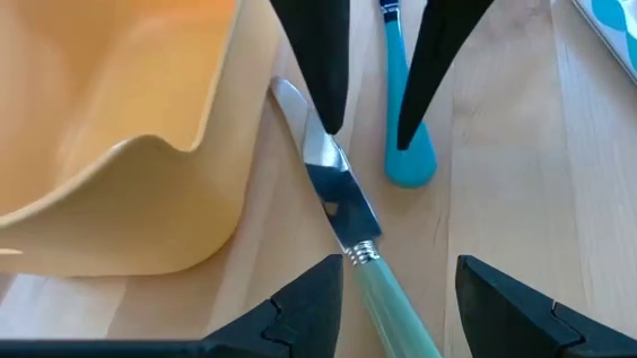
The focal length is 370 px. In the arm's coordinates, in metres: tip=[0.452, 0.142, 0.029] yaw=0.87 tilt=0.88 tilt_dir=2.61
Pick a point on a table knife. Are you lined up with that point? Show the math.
Table knife: at (345, 203)
Spot straight below the gripper: (407, 294)
Offset right in the picture ≈ -0.024 m
Offset up in the picture ≈ 0.041 m
Picture right, in the arm's axes = (cos(yaw), sin(yaw)) = (cos(0.87), sin(0.87)) = (0.645, 0.764)
Picture up, in the arm's axes = (-sin(yaw), cos(yaw)) = (-0.764, 0.645)
Move = offset right × picture right + offset up × picture up = -0.024 × (0.645, 0.764) + 0.041 × (-0.764, 0.645) = (-0.047, 0.008) m
New position = tip + move = (0.452, 0.142) + (-0.047, 0.008) = (0.405, 0.150) m
Length of the move = √((-0.047)² + 0.008²) = 0.048 m
Lined up (within 0.02 m)? 0.048 ≥ 0.02, so no
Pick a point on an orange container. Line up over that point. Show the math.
Orange container: at (171, 148)
Spot straight below the gripper: (407, 294)
Offset right in the picture ≈ -0.061 m
Offset up in the picture ≈ 0.029 m
Picture right, in the arm's axes = (cos(yaw), sin(yaw)) = (cos(0.87), sin(0.87)) = (0.645, 0.764)
Picture up, in the arm's axes = (-sin(yaw), cos(yaw)) = (-0.764, 0.645)
Move = offset right × picture right + offset up × picture up = -0.061 × (0.645, 0.764) + 0.029 × (-0.764, 0.645) = (-0.062, -0.028) m
New position = tip + move = (0.452, 0.142) + (-0.062, -0.028) = (0.390, 0.114) m
Length of the move = √((-0.062)² + (-0.028)²) = 0.068 m
Lined up to begin with (within 0.02 m)? 0.068 ≥ 0.02, so no
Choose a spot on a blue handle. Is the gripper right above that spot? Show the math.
Blue handle: at (411, 165)
Spot straight below the gripper: (407, 294)
Offset right in the picture ≈ 0.005 m
Offset up in the picture ≈ 0.056 m
Picture right, in the arm's axes = (cos(yaw), sin(yaw)) = (cos(0.87), sin(0.87)) = (0.645, 0.764)
Picture up, in the arm's axes = (-sin(yaw), cos(yaw)) = (-0.764, 0.645)
Move = offset right × picture right + offset up × picture up = 0.005 × (0.645, 0.764) + 0.056 × (-0.764, 0.645) = (-0.040, 0.040) m
New position = tip + move = (0.452, 0.142) + (-0.040, 0.040) = (0.412, 0.182) m
Length of the move = √((-0.040)² + 0.040²) = 0.057 m
Lined up (within 0.02 m)? 0.057 ≥ 0.02, so no
